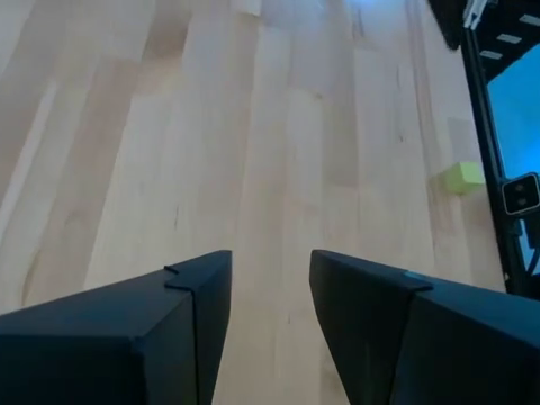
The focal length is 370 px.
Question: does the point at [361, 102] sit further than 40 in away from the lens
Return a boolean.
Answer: False

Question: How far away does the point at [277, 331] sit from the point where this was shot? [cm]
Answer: The point at [277, 331] sits about 35.7 cm away.

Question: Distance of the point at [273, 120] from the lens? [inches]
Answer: Estimated at 17.9 in.

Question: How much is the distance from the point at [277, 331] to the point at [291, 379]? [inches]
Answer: They're about 1.8 in apart.

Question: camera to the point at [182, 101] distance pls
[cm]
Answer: Somewhere near 42.9 cm.

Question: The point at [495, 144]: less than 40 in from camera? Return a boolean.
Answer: True

